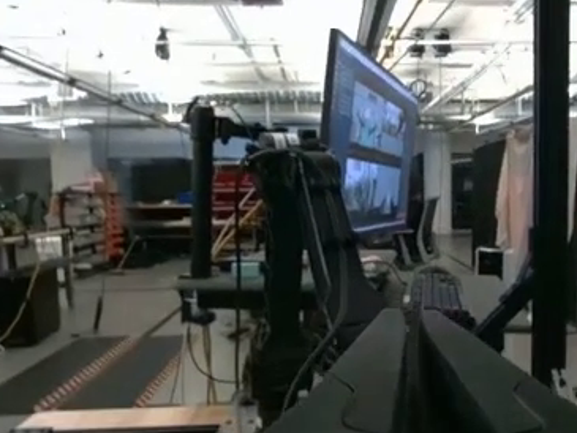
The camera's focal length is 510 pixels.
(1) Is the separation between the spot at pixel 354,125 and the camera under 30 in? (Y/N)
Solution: N
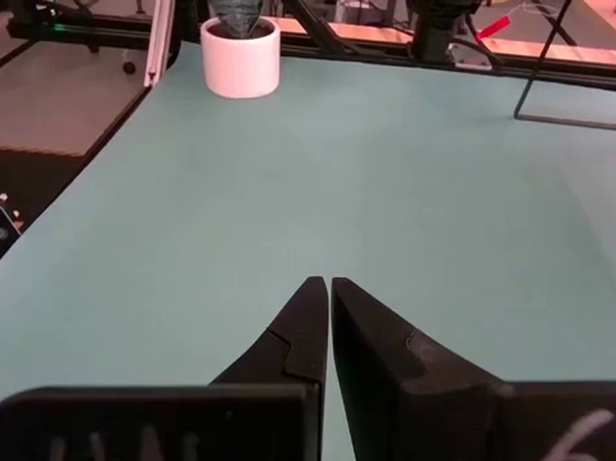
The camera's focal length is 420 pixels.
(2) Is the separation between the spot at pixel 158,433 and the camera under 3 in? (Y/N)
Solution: Y
